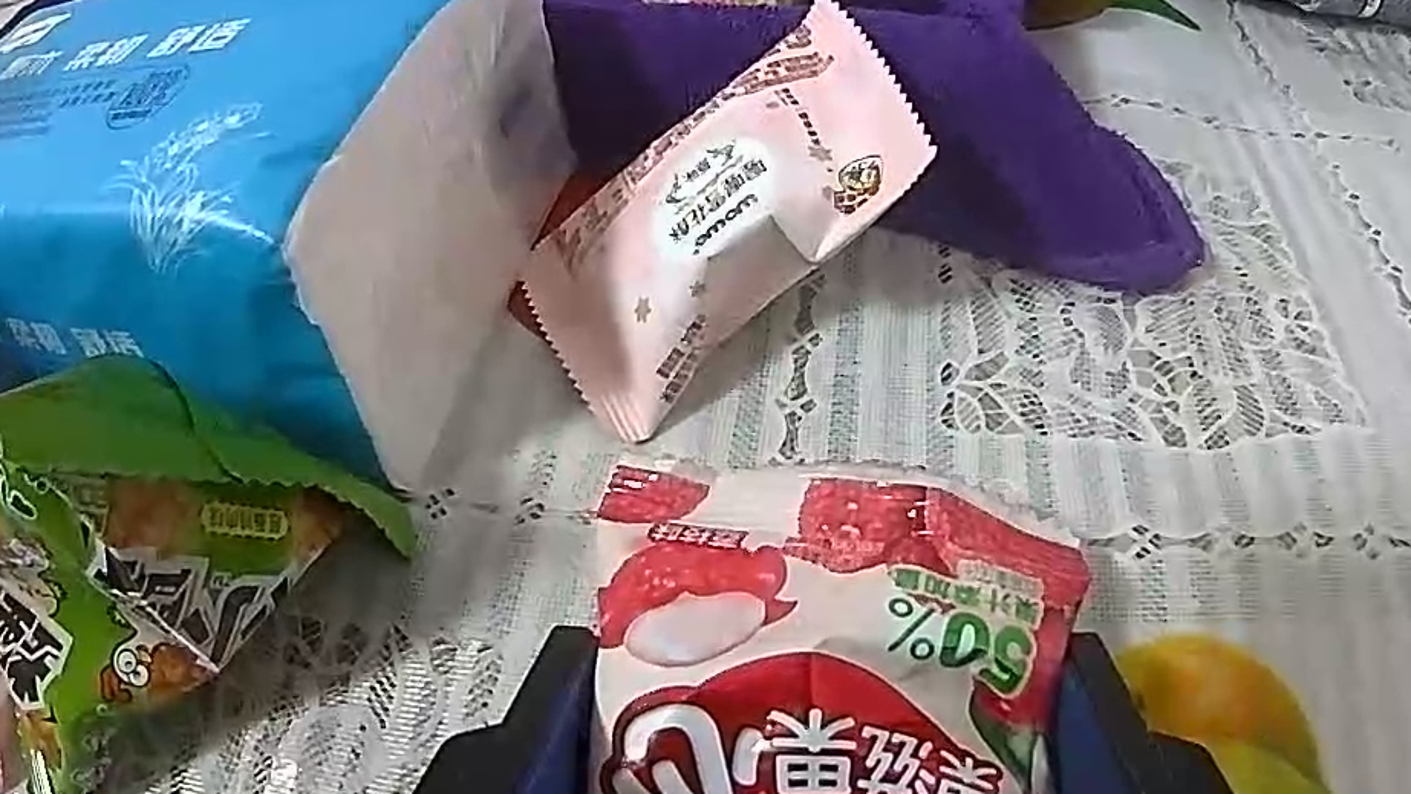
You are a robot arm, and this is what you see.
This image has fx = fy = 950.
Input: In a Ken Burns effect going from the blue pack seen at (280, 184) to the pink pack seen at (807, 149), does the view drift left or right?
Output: right
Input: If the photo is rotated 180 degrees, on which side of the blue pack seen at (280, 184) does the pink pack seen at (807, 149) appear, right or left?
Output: left
